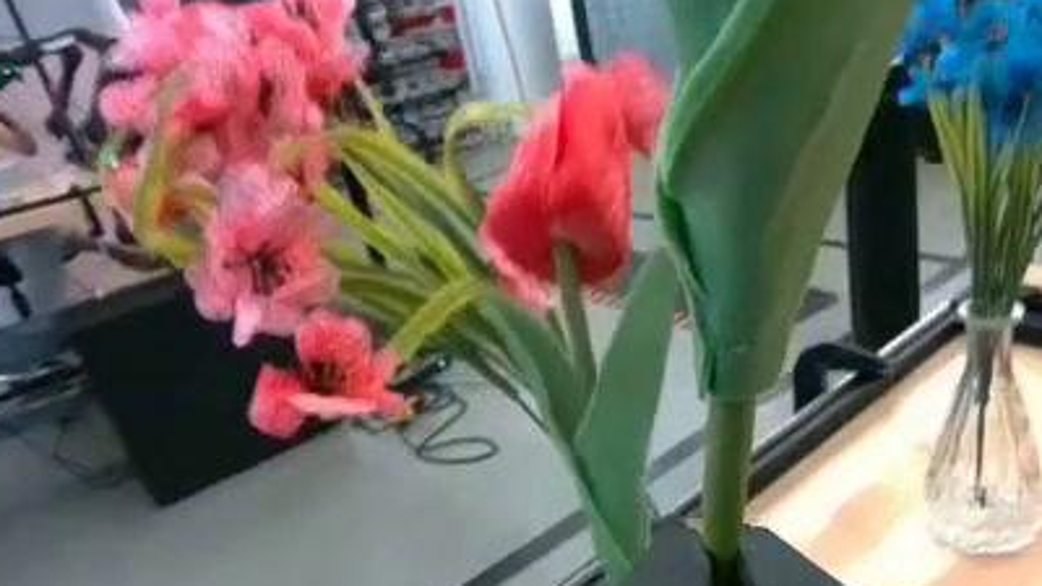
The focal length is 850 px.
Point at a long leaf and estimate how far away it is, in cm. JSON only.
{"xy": [613, 441], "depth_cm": 19.1}
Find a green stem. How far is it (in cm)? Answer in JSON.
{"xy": [571, 300], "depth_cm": 19.0}
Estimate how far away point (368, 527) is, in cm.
217.9
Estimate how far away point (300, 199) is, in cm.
20.3
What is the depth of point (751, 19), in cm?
7.0
